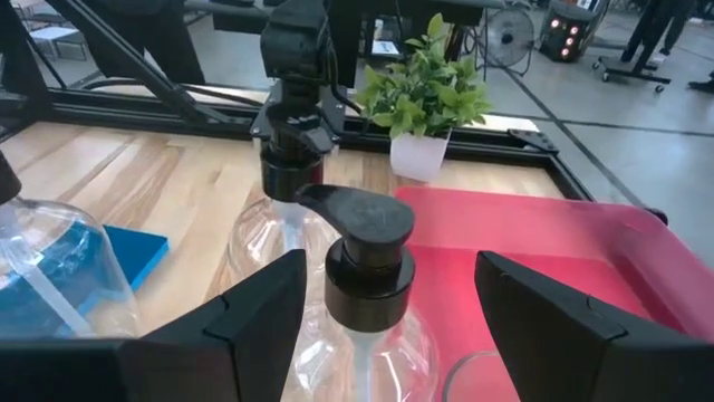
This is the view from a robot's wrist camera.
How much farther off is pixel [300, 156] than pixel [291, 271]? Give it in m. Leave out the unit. 0.082
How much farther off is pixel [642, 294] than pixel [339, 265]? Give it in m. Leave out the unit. 0.229
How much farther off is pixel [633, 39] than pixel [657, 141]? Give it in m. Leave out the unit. 1.130
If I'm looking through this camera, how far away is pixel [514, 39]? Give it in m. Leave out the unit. 3.942
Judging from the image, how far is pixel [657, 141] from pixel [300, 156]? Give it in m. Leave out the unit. 3.730
